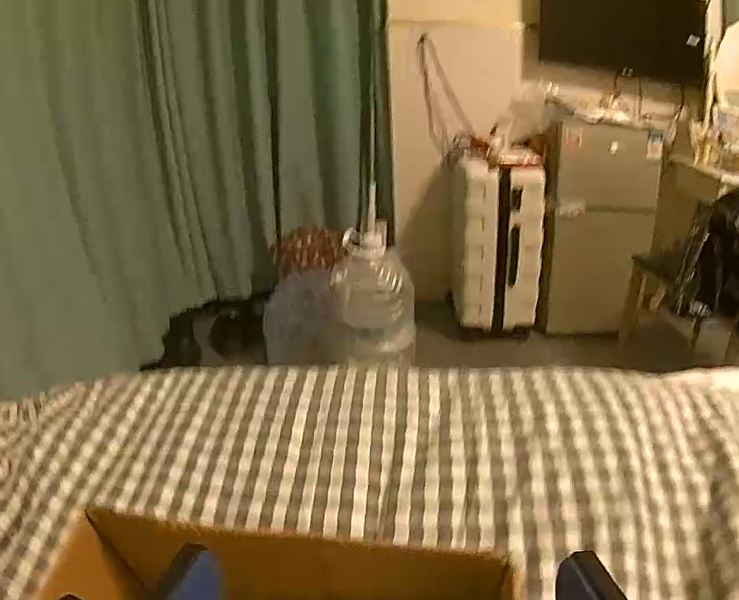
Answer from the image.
Compute the depth difference, the suitcase at pixel (497,253) minus pixel (552,566). In mm, please.
~1467 mm

Give me the range from the camera to the small fridge at pixel (600,223). In mm, please.
~1714 mm

Need depth of the grey-white checked bedcover at pixel (734,506) from the camera. In mm, please.
~264 mm

Next, the distance between pixel (90,499) and the small fridge at pixel (600,223). In mm, please.
~1753 mm

Camera distance of pixel (279,503)? In mm, please.
~347 mm

what is distance of pixel (683,290) to the camera
In mm, please.
~1088 mm

between pixel (430,578) and pixel (90,499) which is further from camera
pixel (90,499)

